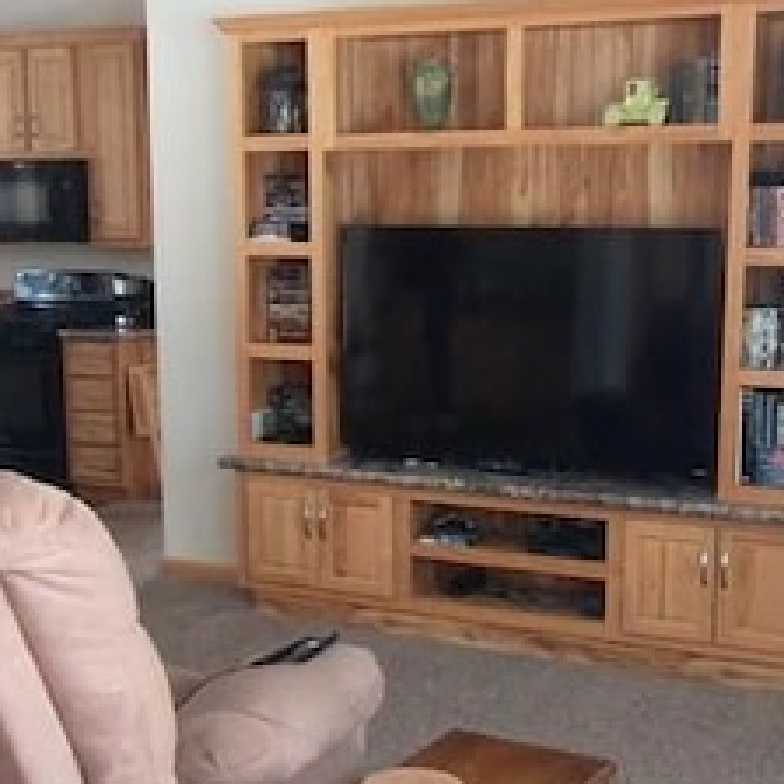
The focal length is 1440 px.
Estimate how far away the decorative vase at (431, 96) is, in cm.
484.0
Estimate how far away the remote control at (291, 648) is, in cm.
273.2
